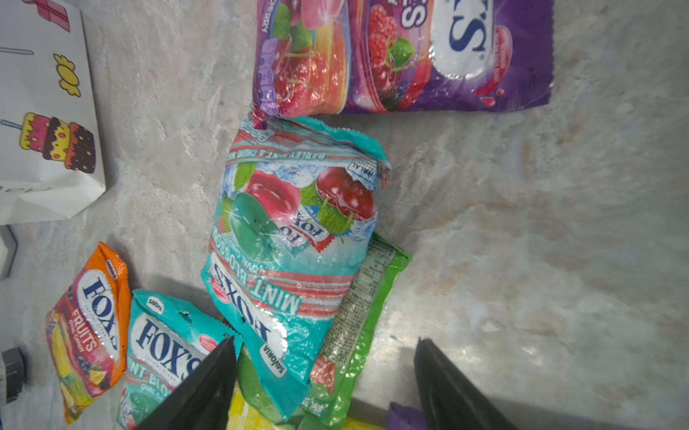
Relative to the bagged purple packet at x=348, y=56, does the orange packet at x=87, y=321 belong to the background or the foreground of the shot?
the background
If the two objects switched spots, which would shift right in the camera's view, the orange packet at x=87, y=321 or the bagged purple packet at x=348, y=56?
the orange packet
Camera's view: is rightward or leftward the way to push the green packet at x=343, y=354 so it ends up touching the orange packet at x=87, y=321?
leftward
